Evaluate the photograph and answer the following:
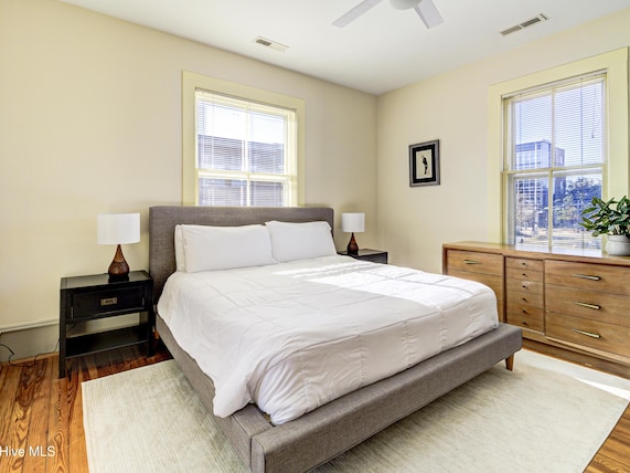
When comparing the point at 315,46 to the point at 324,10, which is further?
the point at 315,46

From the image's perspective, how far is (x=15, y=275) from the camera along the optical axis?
8.66ft

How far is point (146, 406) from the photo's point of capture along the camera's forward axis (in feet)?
6.81

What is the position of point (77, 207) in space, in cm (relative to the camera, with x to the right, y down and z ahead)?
(-204, -25, 287)

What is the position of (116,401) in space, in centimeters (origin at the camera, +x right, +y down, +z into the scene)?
(-126, 104, 212)

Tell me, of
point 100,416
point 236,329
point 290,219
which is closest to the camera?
point 236,329

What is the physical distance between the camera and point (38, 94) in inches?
106

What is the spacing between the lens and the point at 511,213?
3808 millimetres

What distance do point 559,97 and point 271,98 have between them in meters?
2.98

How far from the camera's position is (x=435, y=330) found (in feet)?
6.30

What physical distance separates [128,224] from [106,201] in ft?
1.77

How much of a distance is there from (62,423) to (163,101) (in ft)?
8.98

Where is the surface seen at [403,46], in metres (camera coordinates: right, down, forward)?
(0.92, -1.97, 3.56)

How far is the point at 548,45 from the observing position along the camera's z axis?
3.37m

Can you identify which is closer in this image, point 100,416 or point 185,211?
point 100,416

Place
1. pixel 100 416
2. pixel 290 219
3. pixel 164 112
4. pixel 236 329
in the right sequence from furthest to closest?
pixel 290 219
pixel 164 112
pixel 100 416
pixel 236 329

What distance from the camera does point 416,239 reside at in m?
4.63

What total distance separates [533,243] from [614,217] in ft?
3.08

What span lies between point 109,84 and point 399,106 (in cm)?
353

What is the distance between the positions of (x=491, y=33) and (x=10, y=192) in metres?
4.44

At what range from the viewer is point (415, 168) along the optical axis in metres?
4.59

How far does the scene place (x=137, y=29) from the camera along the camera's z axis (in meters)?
3.11

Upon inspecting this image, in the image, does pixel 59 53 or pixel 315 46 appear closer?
pixel 59 53
